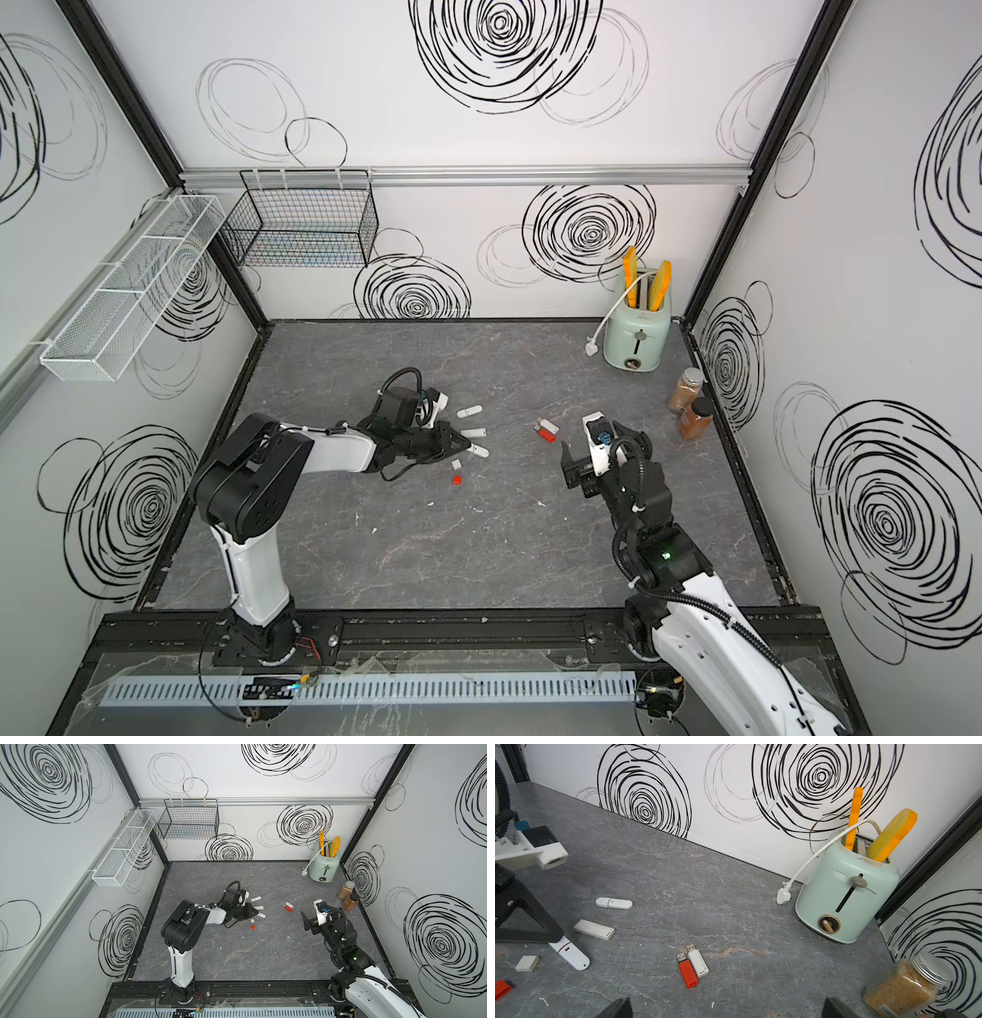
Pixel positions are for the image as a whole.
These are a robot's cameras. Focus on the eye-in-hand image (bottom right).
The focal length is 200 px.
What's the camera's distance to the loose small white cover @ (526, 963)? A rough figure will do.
That's 26 centimeters.
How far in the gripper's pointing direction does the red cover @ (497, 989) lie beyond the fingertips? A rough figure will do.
10 centimeters more.
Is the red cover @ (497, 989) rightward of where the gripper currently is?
no
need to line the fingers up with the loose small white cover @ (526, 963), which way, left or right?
I'd say left.
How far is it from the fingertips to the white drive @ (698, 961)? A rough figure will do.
The fingertips are 23 centimeters from the white drive @ (698, 961).
